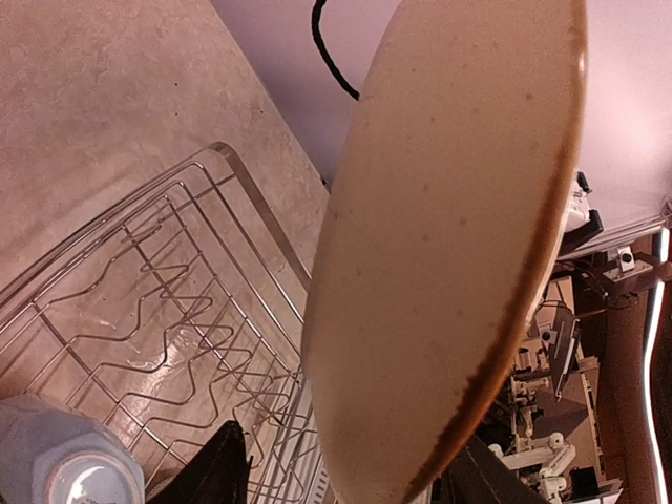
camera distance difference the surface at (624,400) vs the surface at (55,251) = 325.2cm
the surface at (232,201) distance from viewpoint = 46.0cm
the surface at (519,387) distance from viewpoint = 313.4cm
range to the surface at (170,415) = 29.7cm
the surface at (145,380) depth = 28.6cm
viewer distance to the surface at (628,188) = 63.3cm
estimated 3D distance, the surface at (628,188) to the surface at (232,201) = 79.8cm
